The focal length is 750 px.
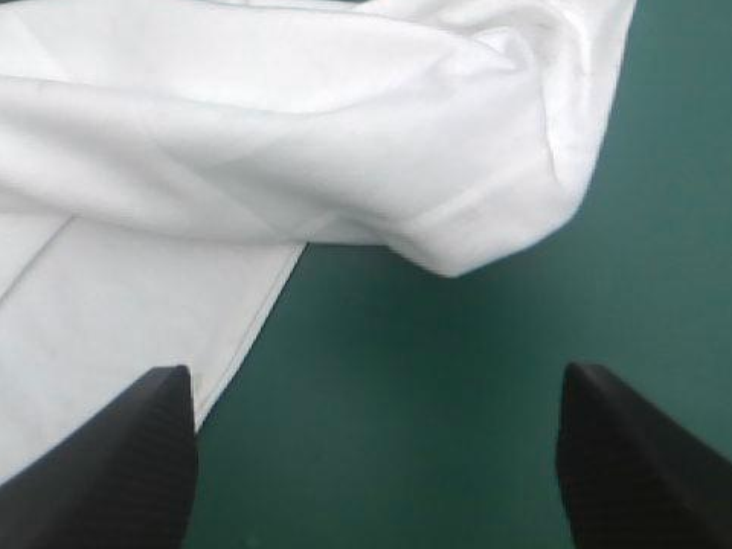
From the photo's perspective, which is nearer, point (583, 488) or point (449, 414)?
point (583, 488)

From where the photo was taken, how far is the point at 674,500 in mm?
83

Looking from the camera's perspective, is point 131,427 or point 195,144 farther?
point 195,144

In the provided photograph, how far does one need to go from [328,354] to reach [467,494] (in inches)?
2.34

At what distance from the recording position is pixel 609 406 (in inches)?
4.07

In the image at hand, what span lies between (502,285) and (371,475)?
7.1 centimetres

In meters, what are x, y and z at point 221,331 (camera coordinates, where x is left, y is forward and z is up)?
(0.045, 0.239, -0.018)

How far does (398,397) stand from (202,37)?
0.401 feet

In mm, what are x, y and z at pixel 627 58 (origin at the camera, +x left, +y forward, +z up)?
(-80, 228, 66)

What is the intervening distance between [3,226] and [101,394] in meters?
0.062

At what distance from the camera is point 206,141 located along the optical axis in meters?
0.196

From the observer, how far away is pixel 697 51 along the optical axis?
226 millimetres

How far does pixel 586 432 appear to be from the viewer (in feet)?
0.359

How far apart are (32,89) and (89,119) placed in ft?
0.069

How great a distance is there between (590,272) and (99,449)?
171 millimetres

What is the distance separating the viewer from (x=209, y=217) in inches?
8.64

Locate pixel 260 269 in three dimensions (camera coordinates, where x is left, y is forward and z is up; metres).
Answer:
(0.033, 0.237, 0.002)

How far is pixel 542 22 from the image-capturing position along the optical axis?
0.220 metres

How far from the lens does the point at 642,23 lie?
0.227m

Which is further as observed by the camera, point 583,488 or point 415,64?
point 415,64

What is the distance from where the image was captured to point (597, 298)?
9.05 inches
